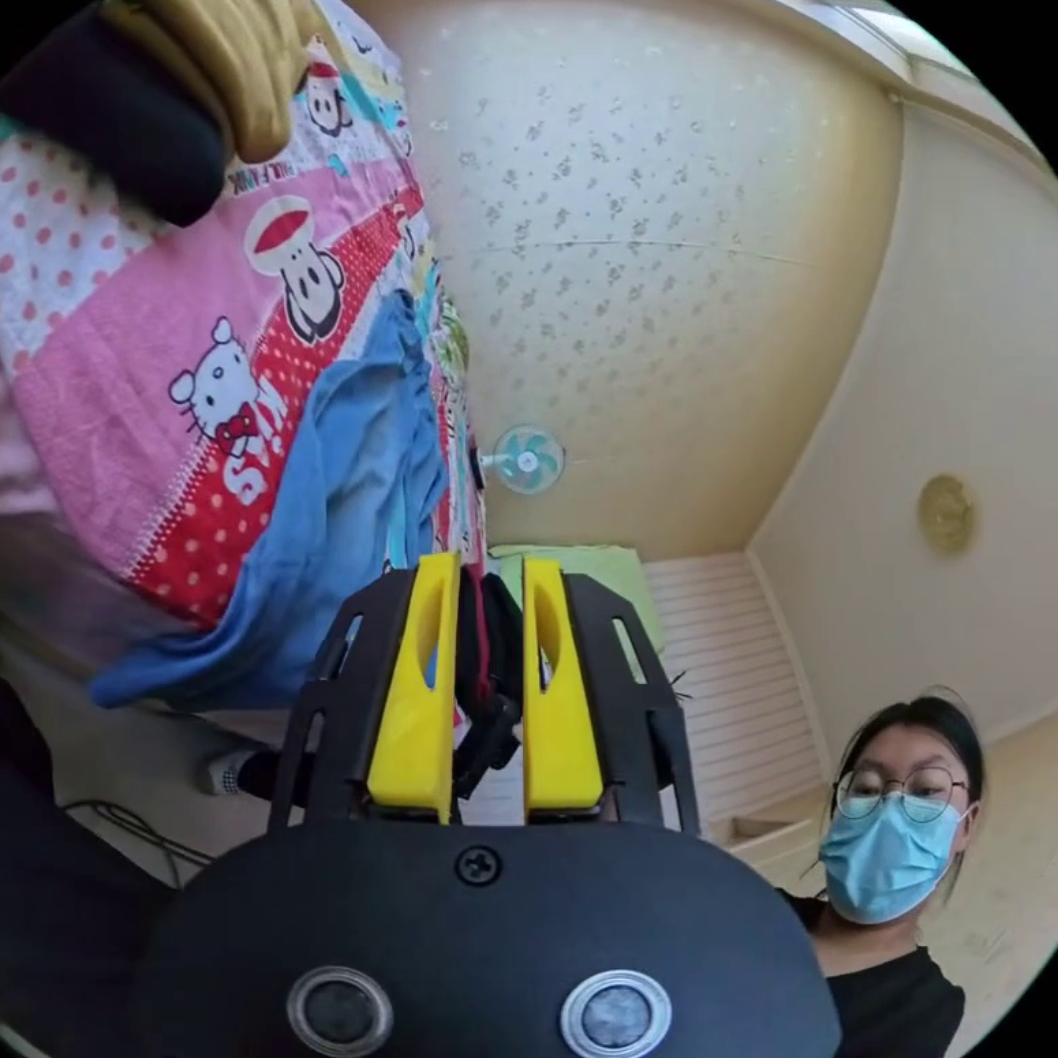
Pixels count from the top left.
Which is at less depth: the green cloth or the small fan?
The small fan sits closer.
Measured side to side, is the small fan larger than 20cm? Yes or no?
Yes
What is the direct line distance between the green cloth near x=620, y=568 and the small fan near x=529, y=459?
128cm or so.
